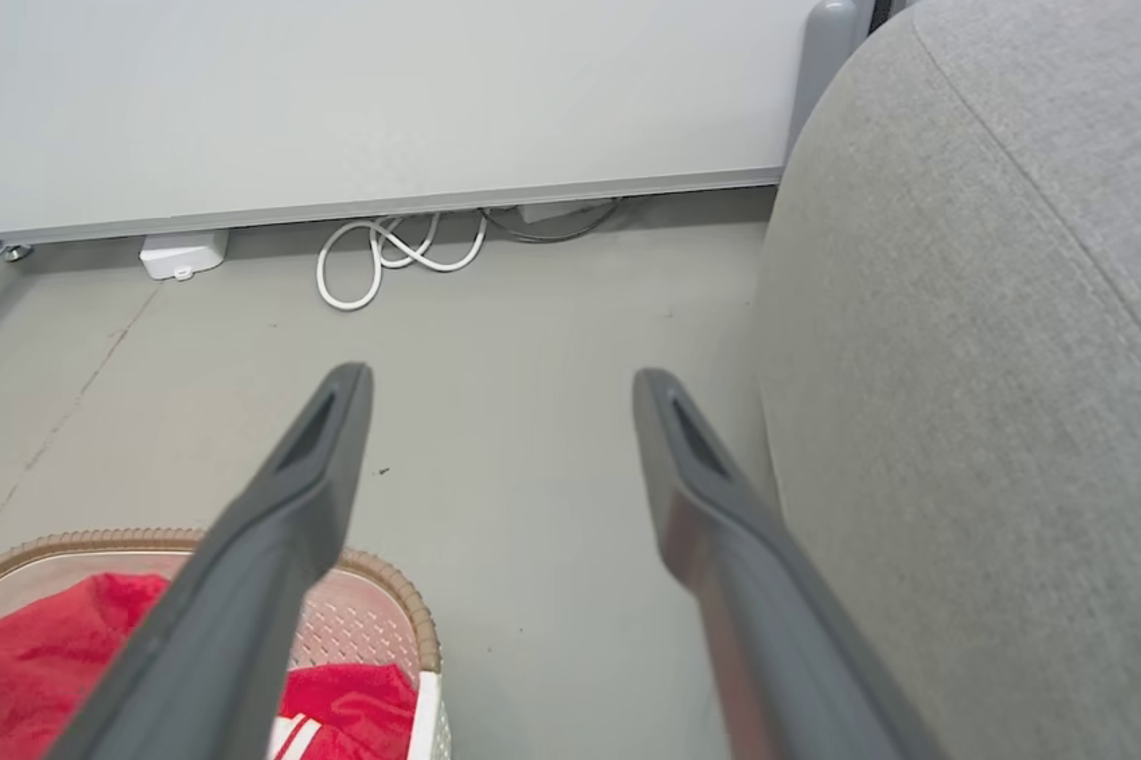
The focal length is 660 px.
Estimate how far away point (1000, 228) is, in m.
0.20
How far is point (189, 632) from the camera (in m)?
0.06
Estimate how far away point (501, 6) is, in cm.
56.8
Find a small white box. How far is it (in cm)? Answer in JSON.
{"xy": [176, 254], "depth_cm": 79.9}
